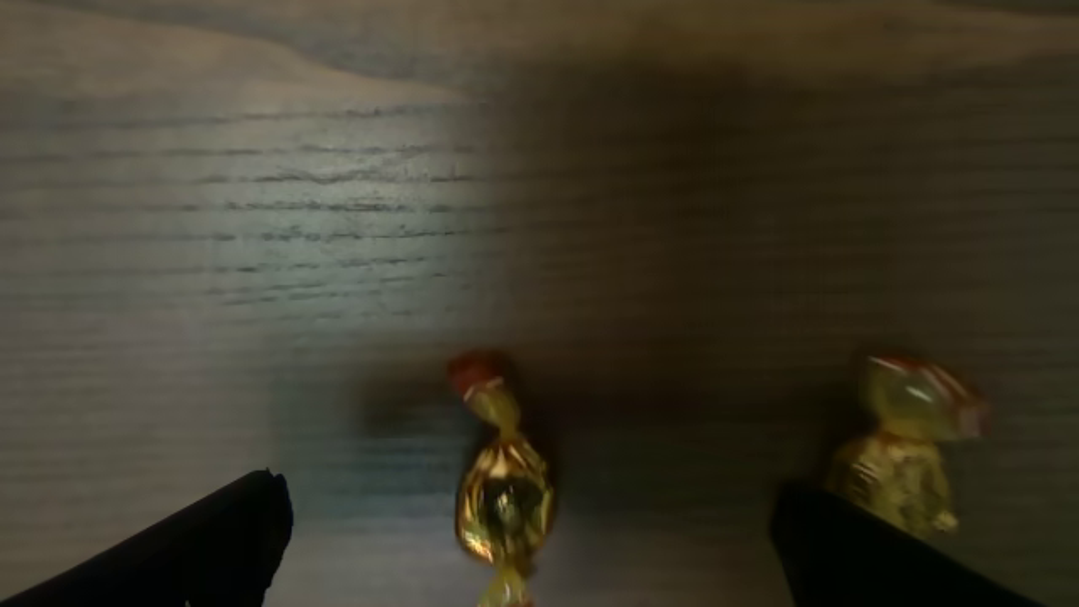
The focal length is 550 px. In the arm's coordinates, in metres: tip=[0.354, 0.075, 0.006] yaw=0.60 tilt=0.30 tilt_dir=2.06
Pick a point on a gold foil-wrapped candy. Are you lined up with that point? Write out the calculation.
Gold foil-wrapped candy: pixel (503, 496)
Spot straight below the gripper: (536, 447)
Error right in the image ~ -0.006 m
Error up in the image ~ -0.009 m
Image right, in the arm's axes = (cos(yaw), sin(yaw)) = (cos(0.60), sin(0.60)) = (0.825, 0.565)
Image up, in the arm's axes = (-sin(yaw), cos(yaw)) = (-0.565, 0.825)
Move = error right * image right + error up * image up = -0.006 * (0.825, 0.565) + (-0.009) * (-0.565, 0.825) = (0.000, -0.011) m
Target = tip + move = (0.354, 0.075) + (0.000, -0.011) = (0.354, 0.064) m
Distance to move = sqrt(0.000**2 + (-0.011)**2) = 0.011 m
Lined up (within 0.02 m)? 0.011 < 0.02, so yes
